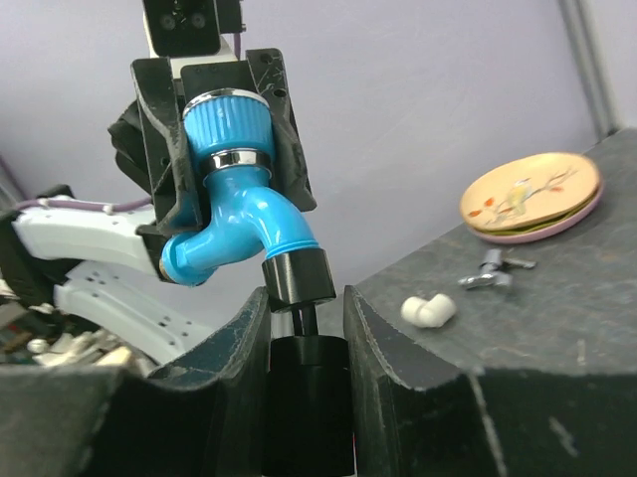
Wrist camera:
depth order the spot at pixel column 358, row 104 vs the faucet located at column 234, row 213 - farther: The spot at pixel column 358, row 104
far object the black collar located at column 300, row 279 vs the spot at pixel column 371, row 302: The spot at pixel column 371, row 302
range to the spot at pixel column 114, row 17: 592mm
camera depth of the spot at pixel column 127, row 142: 295mm
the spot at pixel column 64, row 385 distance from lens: 33mm
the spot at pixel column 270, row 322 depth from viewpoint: 115mm
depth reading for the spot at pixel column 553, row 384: 33mm
